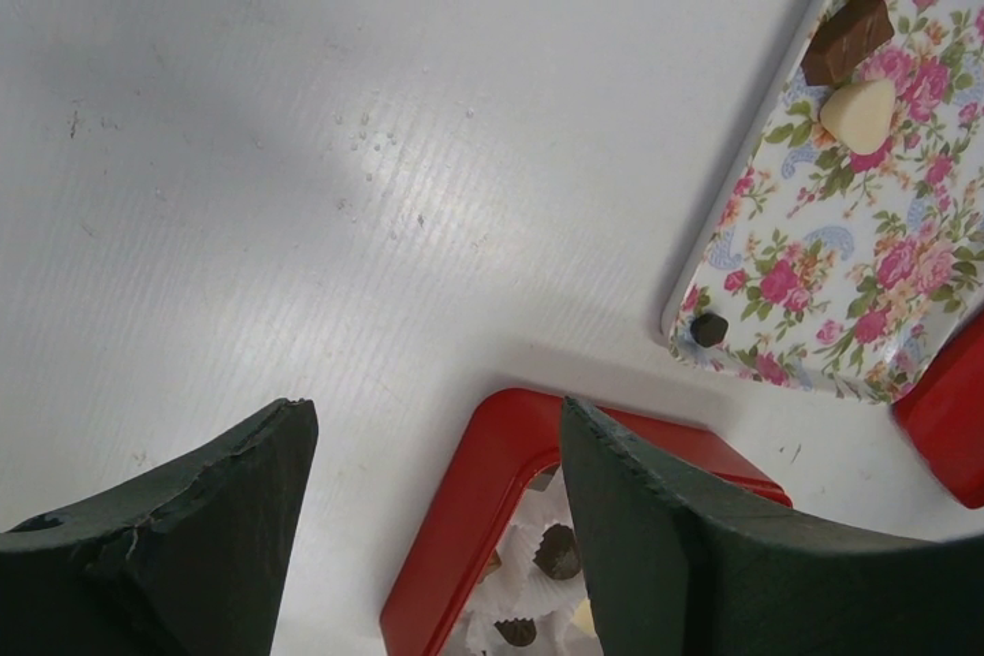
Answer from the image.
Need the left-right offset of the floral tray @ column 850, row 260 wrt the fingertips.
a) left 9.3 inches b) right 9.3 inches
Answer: b) right 9.3 inches
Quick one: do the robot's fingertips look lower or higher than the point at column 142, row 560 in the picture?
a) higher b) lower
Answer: a) higher
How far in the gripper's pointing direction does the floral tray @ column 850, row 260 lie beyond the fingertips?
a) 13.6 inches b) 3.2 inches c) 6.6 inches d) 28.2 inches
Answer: c) 6.6 inches
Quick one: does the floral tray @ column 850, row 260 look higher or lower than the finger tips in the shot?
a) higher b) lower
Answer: a) higher
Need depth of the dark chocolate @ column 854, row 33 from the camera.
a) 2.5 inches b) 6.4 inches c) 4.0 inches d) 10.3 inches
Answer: d) 10.3 inches
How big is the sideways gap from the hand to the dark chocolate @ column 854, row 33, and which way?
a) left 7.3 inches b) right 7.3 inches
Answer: b) right 7.3 inches
